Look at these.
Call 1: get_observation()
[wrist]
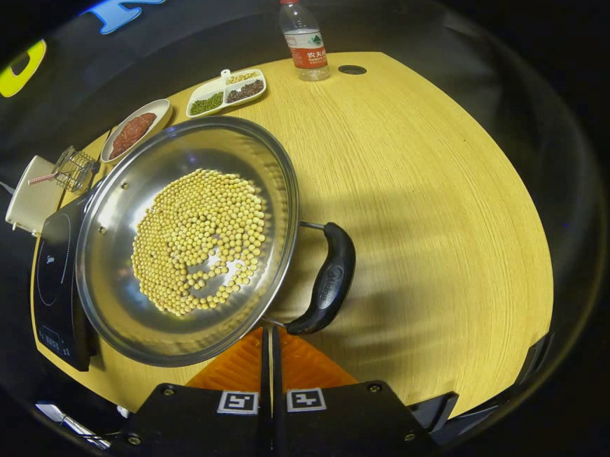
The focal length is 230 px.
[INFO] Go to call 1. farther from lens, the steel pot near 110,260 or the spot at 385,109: spot at 385,109
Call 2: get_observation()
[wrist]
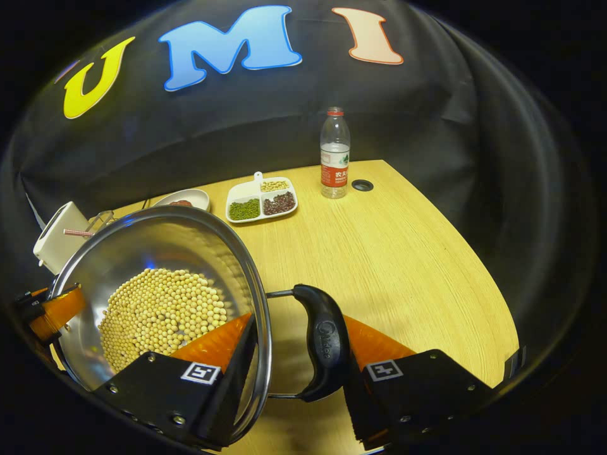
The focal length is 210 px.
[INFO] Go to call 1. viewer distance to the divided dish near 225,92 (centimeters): 33.6
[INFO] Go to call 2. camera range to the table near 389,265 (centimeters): 30.2
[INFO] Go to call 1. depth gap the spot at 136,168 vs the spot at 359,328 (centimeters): 4.4
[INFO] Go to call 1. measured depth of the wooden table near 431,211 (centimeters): 20.8
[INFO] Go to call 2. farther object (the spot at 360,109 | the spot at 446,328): spot at 360,109
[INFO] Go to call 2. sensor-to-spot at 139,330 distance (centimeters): 12.3
